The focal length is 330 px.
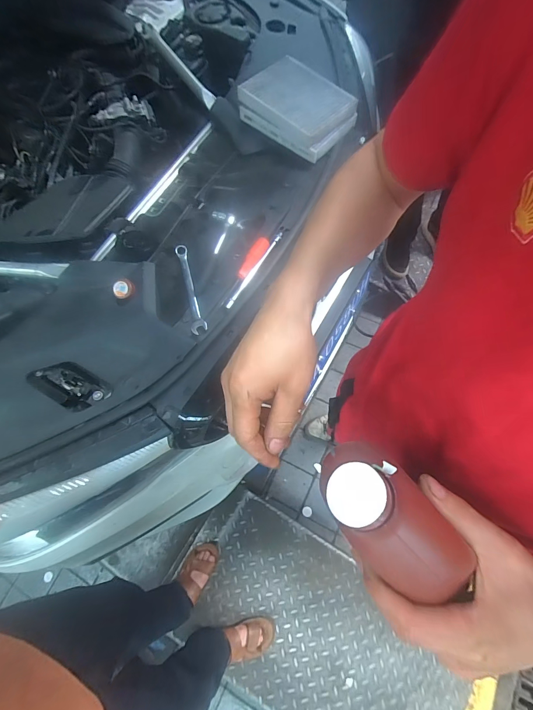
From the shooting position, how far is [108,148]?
2.927 ft

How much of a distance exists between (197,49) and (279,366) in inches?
44.01

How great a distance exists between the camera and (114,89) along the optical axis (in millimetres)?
893

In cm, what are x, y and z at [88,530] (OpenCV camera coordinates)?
(-37.4, 37.1, 68.8)

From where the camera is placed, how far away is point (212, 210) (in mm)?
719

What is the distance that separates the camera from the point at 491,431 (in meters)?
0.241

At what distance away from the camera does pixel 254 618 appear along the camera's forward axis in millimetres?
1082

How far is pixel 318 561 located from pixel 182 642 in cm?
49.9

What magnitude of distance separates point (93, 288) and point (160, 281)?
136 millimetres

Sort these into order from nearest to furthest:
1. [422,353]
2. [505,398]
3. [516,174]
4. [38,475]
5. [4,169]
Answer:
[516,174], [505,398], [422,353], [38,475], [4,169]

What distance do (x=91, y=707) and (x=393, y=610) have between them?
15.75 inches

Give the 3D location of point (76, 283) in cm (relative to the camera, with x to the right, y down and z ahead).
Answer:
(-39.1, -14.8, 67.2)

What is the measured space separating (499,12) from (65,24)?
1.279m

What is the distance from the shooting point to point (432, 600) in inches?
8.25

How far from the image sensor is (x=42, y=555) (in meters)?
0.670

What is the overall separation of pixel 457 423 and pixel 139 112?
3.538 feet

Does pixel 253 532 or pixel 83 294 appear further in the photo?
pixel 253 532

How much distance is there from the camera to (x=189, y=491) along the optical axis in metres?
0.779

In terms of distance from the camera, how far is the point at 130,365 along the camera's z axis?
0.623 m

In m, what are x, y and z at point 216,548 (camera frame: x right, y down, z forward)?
(-0.171, 0.664, 1.121)

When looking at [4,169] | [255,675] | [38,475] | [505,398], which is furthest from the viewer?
[255,675]

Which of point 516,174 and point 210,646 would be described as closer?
point 516,174

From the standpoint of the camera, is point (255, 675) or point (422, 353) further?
point (255, 675)
